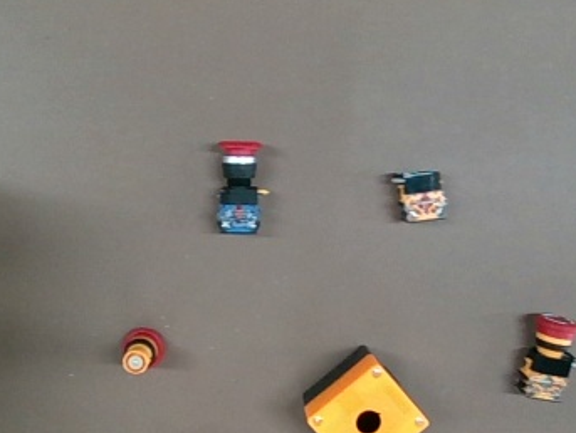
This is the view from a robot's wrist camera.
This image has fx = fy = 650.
distance between pixel (98, 47) and pixel (284, 396) (millimetres): 353
depth to pixel (234, 61) (millimetres): 574
depth to pixel (346, 319) (millimetres): 596
pixel (98, 47) z distance from camera (millimetres): 566
pixel (455, 292) depth value (millimetres): 600
pixel (234, 61) to pixel (346, 319) dist (millimetres): 250
